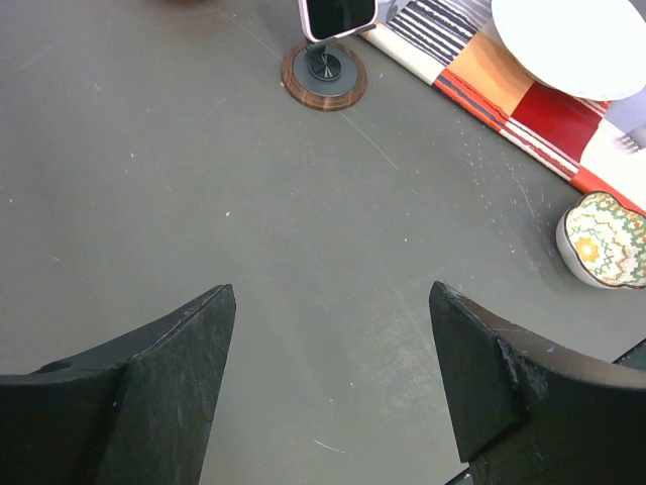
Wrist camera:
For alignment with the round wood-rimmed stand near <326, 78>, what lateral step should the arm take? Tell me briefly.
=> 0.6 centimeters to the left, roughly.
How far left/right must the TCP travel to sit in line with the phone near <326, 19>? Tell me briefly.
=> 0.5 centimeters to the left to line up with the phone near <326, 19>.
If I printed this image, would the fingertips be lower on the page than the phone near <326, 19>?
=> Yes.
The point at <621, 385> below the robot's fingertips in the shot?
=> Yes.
